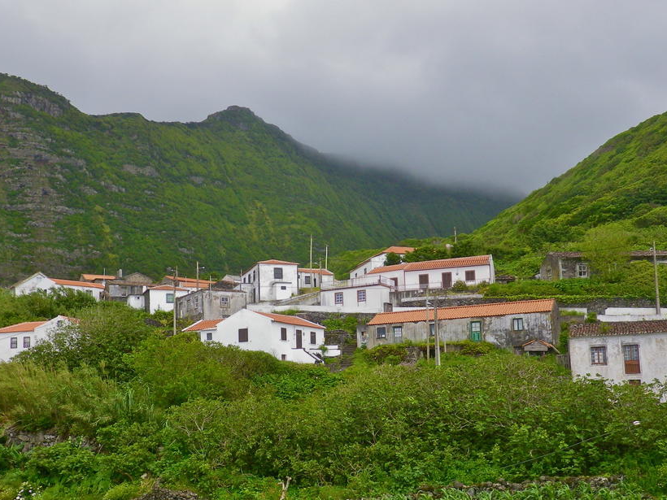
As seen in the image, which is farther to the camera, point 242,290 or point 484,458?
point 242,290

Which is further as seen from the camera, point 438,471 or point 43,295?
point 43,295

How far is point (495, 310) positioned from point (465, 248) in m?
25.5

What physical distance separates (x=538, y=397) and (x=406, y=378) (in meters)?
5.52

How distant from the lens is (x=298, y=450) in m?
25.4

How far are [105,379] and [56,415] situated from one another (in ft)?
19.2

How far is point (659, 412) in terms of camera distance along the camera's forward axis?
2252 centimetres

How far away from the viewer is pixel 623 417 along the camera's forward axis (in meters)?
22.8

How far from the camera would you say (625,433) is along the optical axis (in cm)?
2244

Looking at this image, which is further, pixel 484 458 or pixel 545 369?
pixel 545 369

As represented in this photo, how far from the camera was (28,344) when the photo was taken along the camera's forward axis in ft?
150

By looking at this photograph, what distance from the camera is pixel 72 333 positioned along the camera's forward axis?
40914 millimetres

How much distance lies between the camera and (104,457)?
89.6ft

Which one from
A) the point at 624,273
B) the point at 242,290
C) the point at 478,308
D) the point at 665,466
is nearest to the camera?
the point at 665,466

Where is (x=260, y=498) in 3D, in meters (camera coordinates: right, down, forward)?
(-2.47, 8.45, 23.22)

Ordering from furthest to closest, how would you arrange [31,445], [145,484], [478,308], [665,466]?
[478,308]
[31,445]
[145,484]
[665,466]

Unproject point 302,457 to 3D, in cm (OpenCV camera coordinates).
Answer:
(-113, 772, 2546)

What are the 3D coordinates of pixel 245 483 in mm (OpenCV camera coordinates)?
(-3217, 8519, 24986)

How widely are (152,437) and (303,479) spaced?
744 centimetres

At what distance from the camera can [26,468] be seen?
2910 cm

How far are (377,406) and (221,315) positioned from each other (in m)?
34.8

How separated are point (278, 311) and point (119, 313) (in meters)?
13.9

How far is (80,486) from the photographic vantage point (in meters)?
27.2
